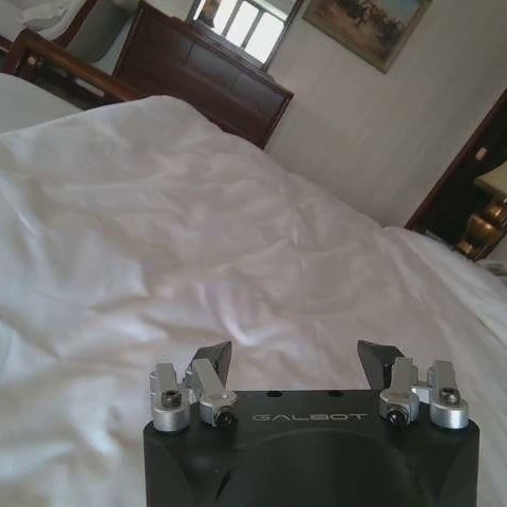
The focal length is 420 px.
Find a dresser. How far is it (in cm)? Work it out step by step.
Location: (170, 57)
Edges: (127, 40), (282, 113)
Span in pixels = √((282 − 127)² + (113 − 40)²) = 171 px
Real span ≈ 115.6 cm
Distance from the camera = focal length × real span / span in pixels = 420 × 115.6 / 171 = 283.9 cm
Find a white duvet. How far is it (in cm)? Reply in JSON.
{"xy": [120, 238], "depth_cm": 46.9}
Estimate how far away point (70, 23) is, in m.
2.47
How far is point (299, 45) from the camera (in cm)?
326.3
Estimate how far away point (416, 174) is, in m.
3.75
